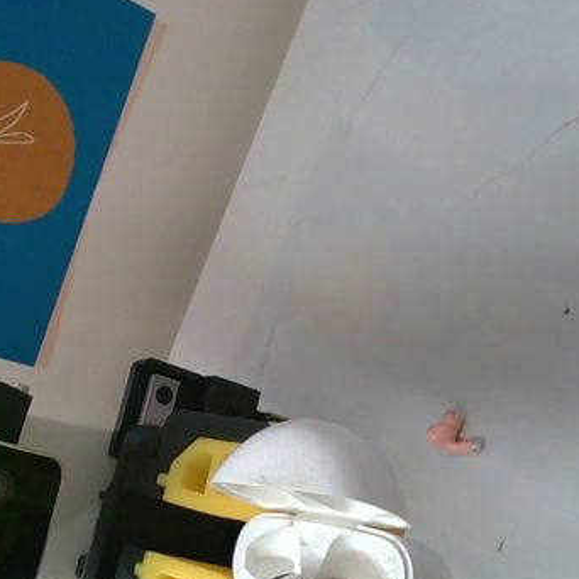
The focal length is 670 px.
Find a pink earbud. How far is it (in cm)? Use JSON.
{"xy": [444, 434], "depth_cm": 37.4}
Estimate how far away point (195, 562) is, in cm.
17.0
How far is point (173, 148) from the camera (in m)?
0.76
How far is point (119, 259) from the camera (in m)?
0.78
